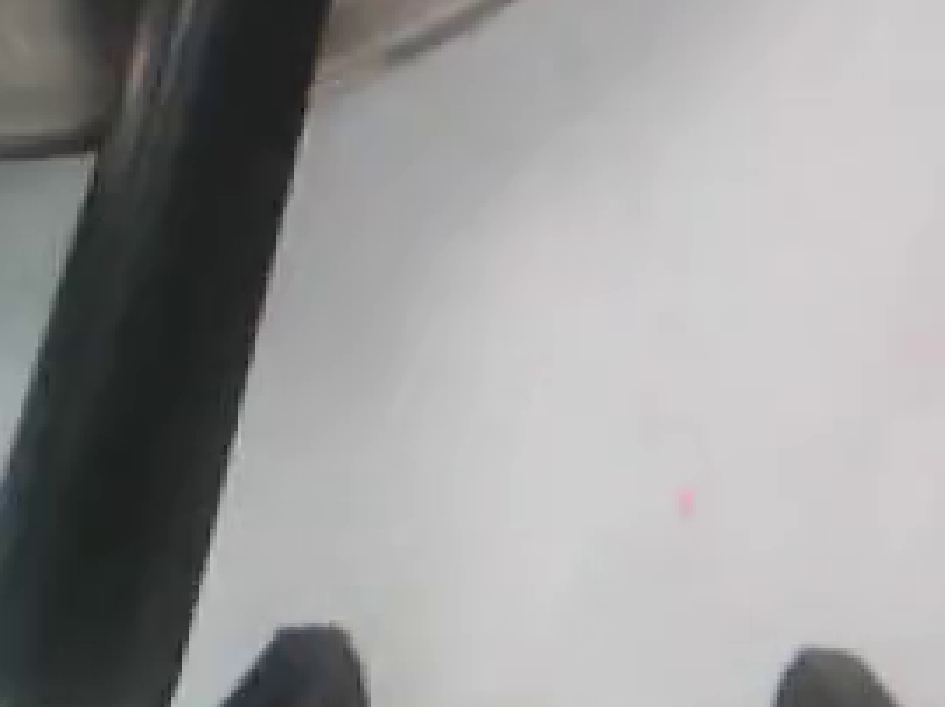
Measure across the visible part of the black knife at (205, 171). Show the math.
True size ≈ 2.0 cm
Opposite edges: (101, 144), (287, 193)
Apparent size = √((287 − 101)² + (193 − 144)²) = 192 px
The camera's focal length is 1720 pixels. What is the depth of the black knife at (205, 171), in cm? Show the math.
Depth = focal length × true size / apparent size = 1720 × 2.0 / 192 = 17.9 cm
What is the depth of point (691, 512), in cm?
29.0
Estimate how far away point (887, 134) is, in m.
0.30
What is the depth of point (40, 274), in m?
0.20
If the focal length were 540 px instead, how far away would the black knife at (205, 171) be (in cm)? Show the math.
Depth = focal length × true size / apparent size = 540 × 2.0 / 192 = 5.6 cm
